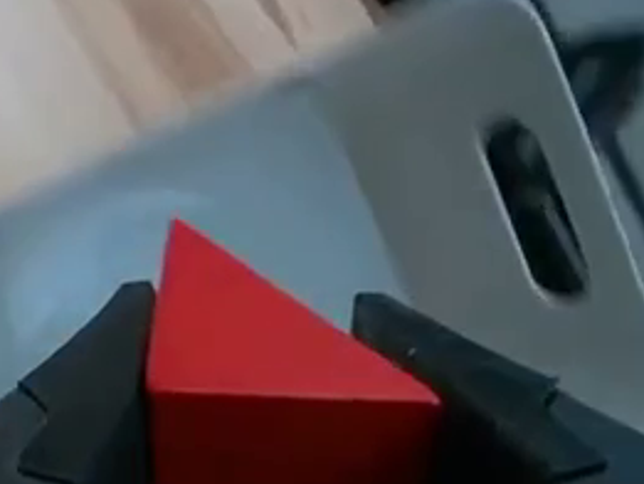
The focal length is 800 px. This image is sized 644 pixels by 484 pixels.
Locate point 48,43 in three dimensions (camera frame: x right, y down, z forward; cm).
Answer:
(-7.5, -5.5, 20.9)

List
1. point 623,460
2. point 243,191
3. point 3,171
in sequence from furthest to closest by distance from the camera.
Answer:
1. point 243,191
2. point 3,171
3. point 623,460

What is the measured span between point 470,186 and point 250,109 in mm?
70

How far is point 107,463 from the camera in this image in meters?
0.067

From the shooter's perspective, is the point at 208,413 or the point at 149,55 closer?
the point at 208,413

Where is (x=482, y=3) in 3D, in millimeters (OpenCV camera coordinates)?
(39, -60, 207)

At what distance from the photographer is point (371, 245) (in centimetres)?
27.6

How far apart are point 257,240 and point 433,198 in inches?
2.20

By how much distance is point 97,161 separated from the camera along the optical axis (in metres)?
0.216

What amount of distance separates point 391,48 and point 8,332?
0.407ft

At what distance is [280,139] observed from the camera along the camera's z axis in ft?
0.841

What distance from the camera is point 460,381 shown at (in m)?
0.080

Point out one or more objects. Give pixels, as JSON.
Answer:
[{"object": "clear bin", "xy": [423, 159]}]

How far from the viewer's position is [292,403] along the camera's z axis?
0.076 metres

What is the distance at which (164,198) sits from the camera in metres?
0.228

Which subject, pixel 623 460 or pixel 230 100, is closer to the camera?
pixel 623 460

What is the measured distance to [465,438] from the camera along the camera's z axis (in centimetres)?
7.5
